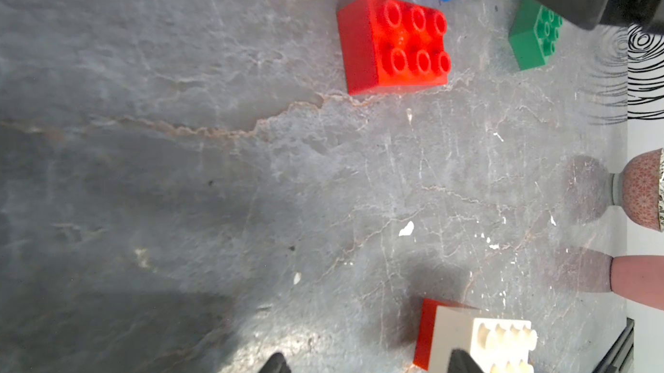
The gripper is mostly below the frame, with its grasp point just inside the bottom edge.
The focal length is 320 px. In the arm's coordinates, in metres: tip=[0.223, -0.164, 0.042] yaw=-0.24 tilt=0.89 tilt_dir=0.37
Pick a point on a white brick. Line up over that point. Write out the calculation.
White brick: pixel (493, 347)
Going straight down, the gripper lands at: (301, 324)
Error right in the image ≈ 0.070 m
Error up in the image ≈ -0.019 m
Image right, in the arm's axes = (cos(yaw), sin(yaw)) = (cos(-0.24), sin(-0.24)) = (0.971, -0.238)
Image up, in the arm's axes = (-sin(yaw), cos(yaw)) = (0.238, 0.971)
Move = error right × image right + error up × image up = 0.070 × (0.971, -0.238) + (-0.019) × (0.238, 0.971) = (0.063, -0.035) m
Goal = tip + move = (0.223, -0.164) + (0.063, -0.035) = (0.286, -0.199) m
Distance to move = √(0.063² + (-0.035)²) = 0.072 m
Lined up already (within 0.02 m)? 0.072 ≥ 0.02, so no
